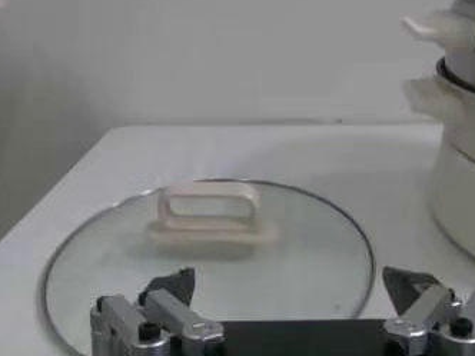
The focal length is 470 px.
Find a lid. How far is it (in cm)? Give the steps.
Position in the image: (276, 252)
Edges: (44, 286), (363, 235)
Size in pixels = sqrt((363 - 44)**2 + (286 - 235)**2) = 323 px
Real size ~ 28.3 cm
Distance from the camera = focal length * real size / size in pixels = 470 * 28.3 / 323 = 41.2 cm
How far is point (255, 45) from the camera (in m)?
0.69
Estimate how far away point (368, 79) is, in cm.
70.2
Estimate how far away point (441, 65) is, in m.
0.42
